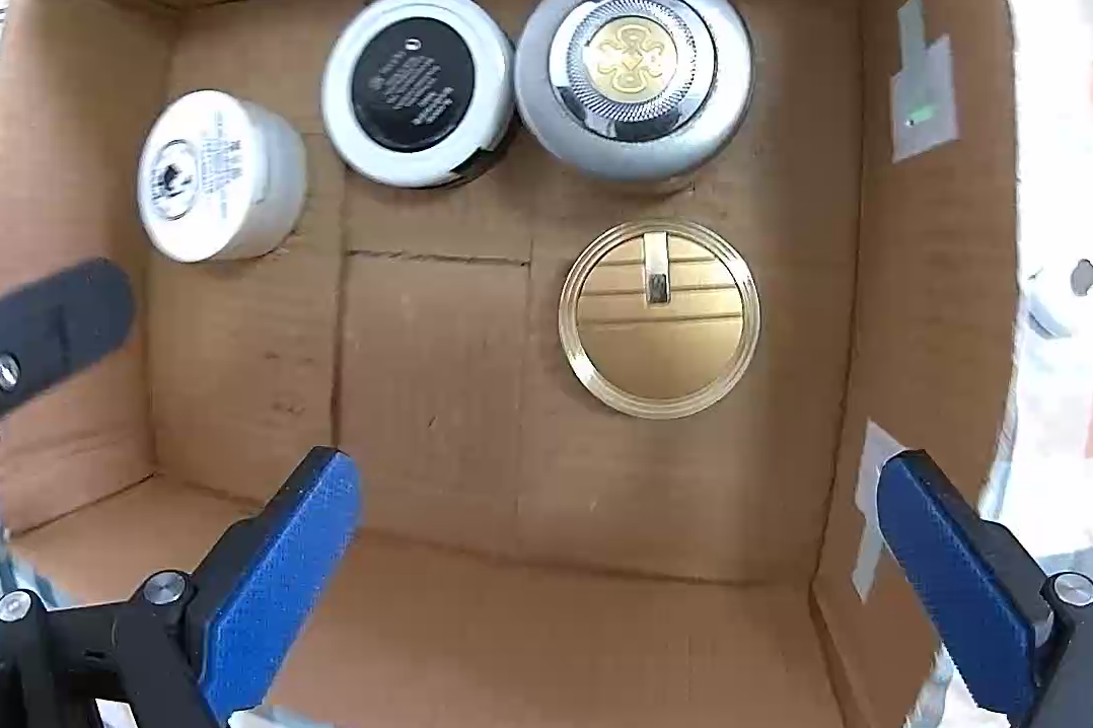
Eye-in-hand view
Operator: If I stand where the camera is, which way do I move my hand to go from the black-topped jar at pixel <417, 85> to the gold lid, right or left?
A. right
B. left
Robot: A. right
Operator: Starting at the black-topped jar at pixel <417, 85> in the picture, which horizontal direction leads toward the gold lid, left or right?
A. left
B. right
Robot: B. right
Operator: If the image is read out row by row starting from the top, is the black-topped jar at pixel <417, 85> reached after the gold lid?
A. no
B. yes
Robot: A. no
